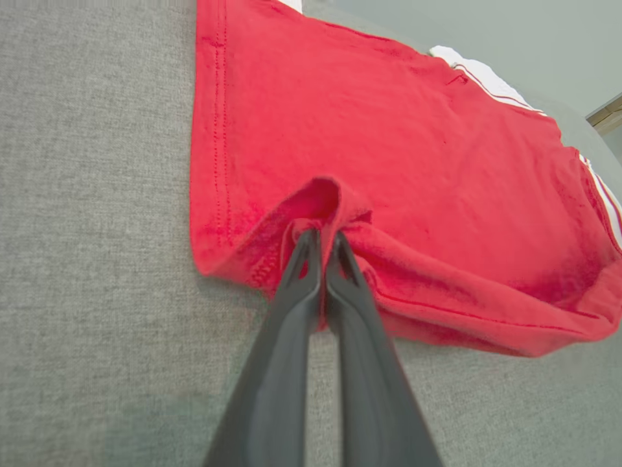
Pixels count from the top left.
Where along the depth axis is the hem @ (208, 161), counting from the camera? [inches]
Around 6.4 inches.

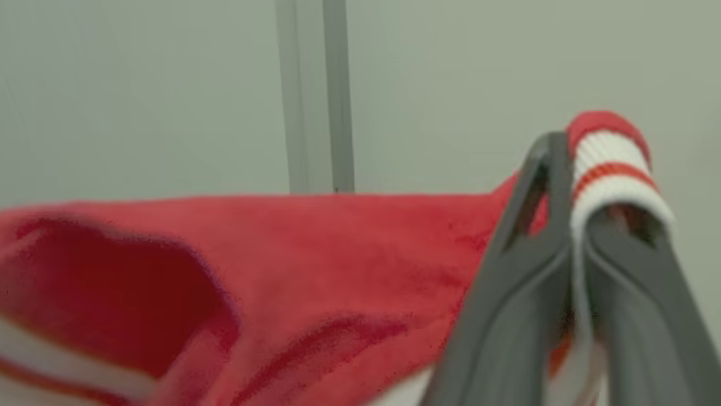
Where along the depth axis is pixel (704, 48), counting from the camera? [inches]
Around 21.9 inches.

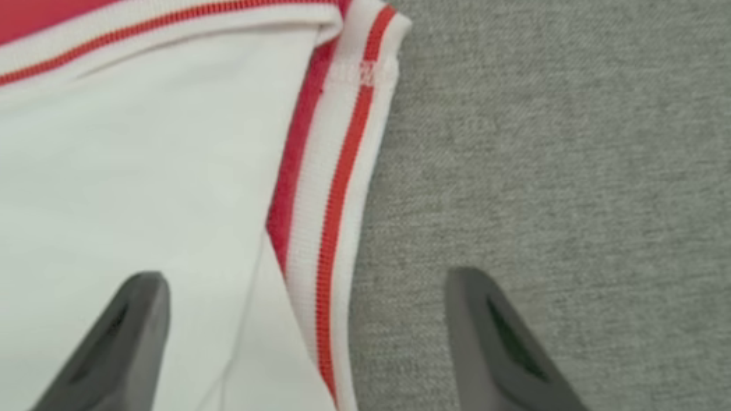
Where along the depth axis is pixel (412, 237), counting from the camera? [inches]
Around 6.0 inches.

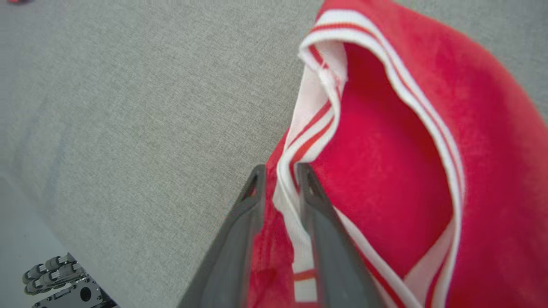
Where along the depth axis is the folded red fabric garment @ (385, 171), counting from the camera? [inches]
Around 5.2 inches.

